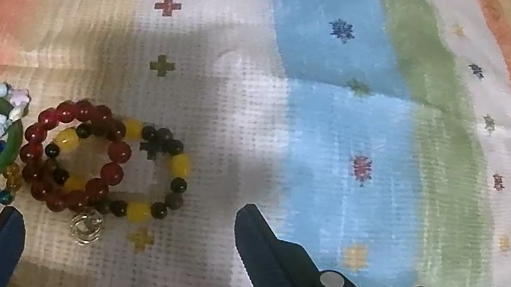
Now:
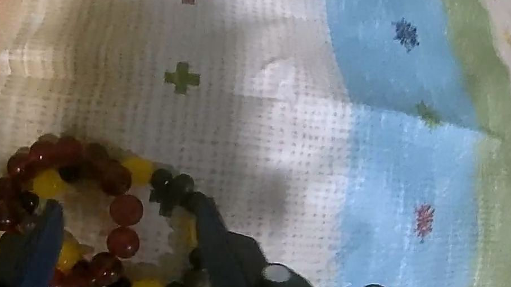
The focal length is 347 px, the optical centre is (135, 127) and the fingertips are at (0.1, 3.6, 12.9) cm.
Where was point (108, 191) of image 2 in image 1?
[109, 138]
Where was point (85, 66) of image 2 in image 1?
[93, 60]
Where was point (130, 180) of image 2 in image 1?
[125, 130]
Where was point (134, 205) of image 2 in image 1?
[124, 148]
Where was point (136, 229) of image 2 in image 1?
[124, 165]
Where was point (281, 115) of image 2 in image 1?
[233, 89]
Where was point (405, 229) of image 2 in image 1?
[343, 173]
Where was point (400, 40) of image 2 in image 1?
[336, 34]
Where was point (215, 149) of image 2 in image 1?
[186, 112]
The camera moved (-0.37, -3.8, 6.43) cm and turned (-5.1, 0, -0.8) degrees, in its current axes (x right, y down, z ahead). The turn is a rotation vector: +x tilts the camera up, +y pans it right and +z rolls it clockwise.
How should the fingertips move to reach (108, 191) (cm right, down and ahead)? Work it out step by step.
In image 1: (109, 138)
Lens distortion: small
With the camera's turn undone = (109, 138) rotated by (5.1, 0, 0.8) degrees = (109, 107)
Disparity in y = 107 - 191 = -84 px
Pixels from centre = 107 - 127 = -20 px
Depth = (focal length · move down - pixels from centre · move ahead) / disparity = (347 · (-3.8) - (-20) · 6.43) / (-84) = (-1318.6 - (-128.6)) / (-84) = -1190 / (-84) = 14.2 cm
Right of the camera = (x - centre x) · depth / focal length = (108 - 135) · 14.2 / 347 = -1.1 cm
Down from the camera = (y - centre y) · depth / focal length = (191 - 127) · 14.2 / 347 = 2.6 cm
From the fingertips = (right, down, depth) - fingertips = (-1.1, 2.6, 14.2) - (0.1, 3.6, 12.9) = (-1.2, -1.0, 1.3) cm
Between the fingers? maybe
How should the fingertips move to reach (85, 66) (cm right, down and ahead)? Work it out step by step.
In image 1: (93, 60)
Lens distortion: small
With the camera's turn undone = (93, 60) rotated by (5.1, 0, 0.8) degrees = (93, 27)
Disparity in y = 27 - 66 = -39 px
Pixels from centre = 27 - 127 = -100 px
Depth = (focal length · move down - pixels from centre · move ahead) / disparity = (347 · (-3.8) - (-100) · 6.43) / (-39) = (-1318.6 - (-643)) / (-39) = -675.6 / (-39) = 17.3 cm
Right of the camera = (x - centre x) · depth / focal length = (85 - 135) · 17.3 / 347 = -2.5 cm
Down from the camera = (y - centre y) · depth / focal length = (66 - 127) · 17.3 / 347 = -3.0 cm
From the fingertips = (right, down, depth) - fingertips = (-2.5, -3.0, 17.3) - (0.1, 3.6, 12.9) = (-2.6, -6.6, 4.4) cm
Between the fingers? no
